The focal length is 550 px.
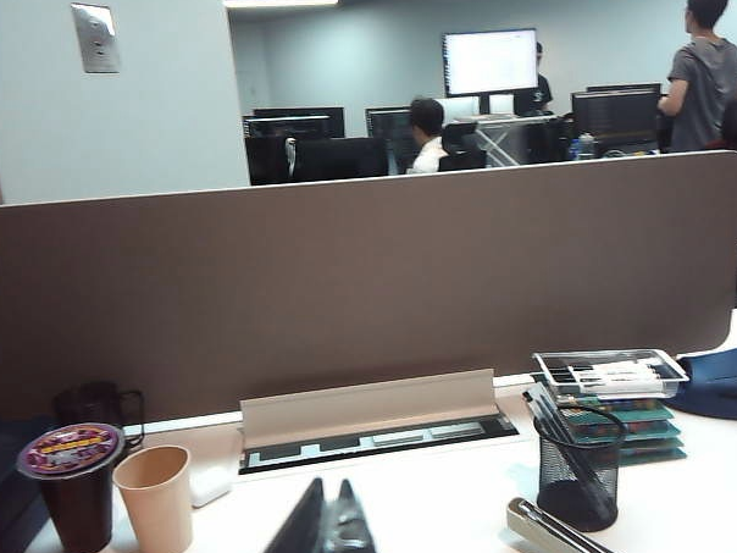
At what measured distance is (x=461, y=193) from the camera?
0.766 metres

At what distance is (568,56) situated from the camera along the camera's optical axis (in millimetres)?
4908

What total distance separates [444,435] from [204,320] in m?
0.364

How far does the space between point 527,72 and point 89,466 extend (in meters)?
4.271

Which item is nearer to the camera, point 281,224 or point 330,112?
point 281,224

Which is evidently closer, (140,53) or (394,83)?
(140,53)

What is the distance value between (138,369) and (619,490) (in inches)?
24.72

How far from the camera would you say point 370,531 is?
1.890 feet

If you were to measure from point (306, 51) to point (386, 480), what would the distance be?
5.149 m

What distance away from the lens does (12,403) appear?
0.764 metres

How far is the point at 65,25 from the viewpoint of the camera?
6.032ft

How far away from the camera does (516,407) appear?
81.1 centimetres

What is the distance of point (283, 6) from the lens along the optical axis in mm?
5135

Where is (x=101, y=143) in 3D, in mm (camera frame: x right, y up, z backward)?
(-927, 463, -1966)

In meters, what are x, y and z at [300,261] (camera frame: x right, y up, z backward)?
(-0.093, 0.020, -0.762)

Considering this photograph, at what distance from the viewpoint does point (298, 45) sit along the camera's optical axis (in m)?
5.208

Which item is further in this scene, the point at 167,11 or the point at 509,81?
the point at 509,81

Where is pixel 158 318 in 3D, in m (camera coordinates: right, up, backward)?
(-0.284, -0.056, -0.758)

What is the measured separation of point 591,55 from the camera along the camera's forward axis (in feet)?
15.798

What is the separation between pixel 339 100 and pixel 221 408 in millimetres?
4836

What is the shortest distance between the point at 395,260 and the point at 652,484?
1.356ft

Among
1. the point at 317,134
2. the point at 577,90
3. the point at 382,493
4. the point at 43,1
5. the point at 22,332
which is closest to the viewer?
the point at 382,493

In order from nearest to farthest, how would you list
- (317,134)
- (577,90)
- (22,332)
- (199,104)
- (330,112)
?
(22,332)
(199,104)
(317,134)
(330,112)
(577,90)
